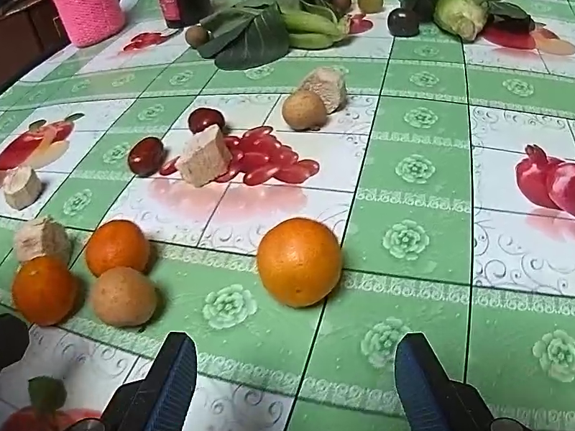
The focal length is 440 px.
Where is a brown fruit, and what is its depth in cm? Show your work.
Location: (123, 297)
Edge pixels: (123, 266), (123, 327)
Apparent size = 327 - 266 = 61 px
Physical size: about 2.5 cm
Distance = focal length * physical size / apparent size = 440 * 2.5 / 61 = 18.0 cm
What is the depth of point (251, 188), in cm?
23.3
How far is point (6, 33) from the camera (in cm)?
122.4
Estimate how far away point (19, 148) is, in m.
0.326
